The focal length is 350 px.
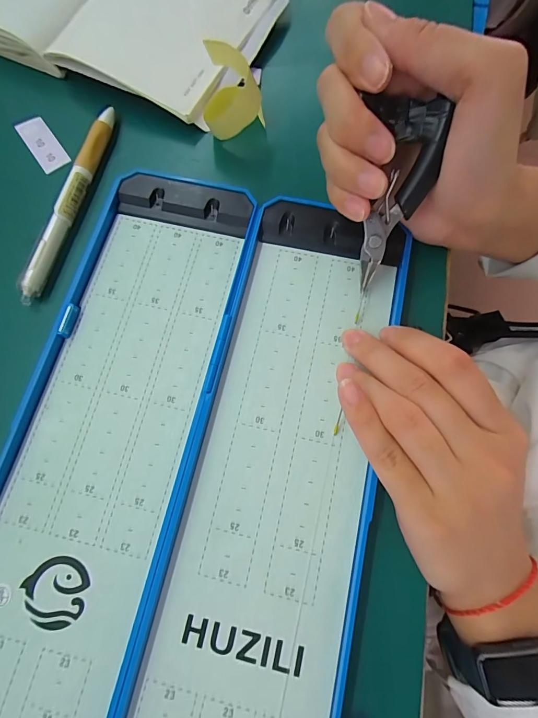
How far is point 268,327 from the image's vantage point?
0.636 ft

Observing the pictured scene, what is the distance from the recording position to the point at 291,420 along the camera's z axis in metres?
0.179

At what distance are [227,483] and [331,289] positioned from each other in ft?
0.384

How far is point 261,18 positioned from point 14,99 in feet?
0.637

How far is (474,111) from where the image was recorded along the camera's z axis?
139 millimetres

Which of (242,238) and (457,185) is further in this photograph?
(242,238)

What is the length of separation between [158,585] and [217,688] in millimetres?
48

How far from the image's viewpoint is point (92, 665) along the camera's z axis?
152 millimetres

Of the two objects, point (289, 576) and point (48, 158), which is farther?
point (48, 158)

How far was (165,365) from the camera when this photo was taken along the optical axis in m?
0.189

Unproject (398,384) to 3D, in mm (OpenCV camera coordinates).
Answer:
(56, 11, 153)

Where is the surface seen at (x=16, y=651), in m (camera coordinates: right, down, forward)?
(-0.109, 0.127, 0.153)

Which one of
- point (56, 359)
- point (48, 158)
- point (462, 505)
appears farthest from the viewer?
point (48, 158)

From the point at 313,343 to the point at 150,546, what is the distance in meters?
0.127

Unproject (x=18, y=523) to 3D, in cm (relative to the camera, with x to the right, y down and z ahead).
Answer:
(-11.9, 7.8, 16.8)

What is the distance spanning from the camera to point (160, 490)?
17.1 cm

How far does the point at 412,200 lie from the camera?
172mm

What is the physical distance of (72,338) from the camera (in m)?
0.193

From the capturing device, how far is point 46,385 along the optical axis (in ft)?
0.611

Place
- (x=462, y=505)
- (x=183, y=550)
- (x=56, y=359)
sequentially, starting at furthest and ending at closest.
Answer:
(x=56, y=359) > (x=183, y=550) > (x=462, y=505)

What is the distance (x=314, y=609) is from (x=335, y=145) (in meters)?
0.207

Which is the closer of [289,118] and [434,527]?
[434,527]

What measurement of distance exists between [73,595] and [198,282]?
164 mm
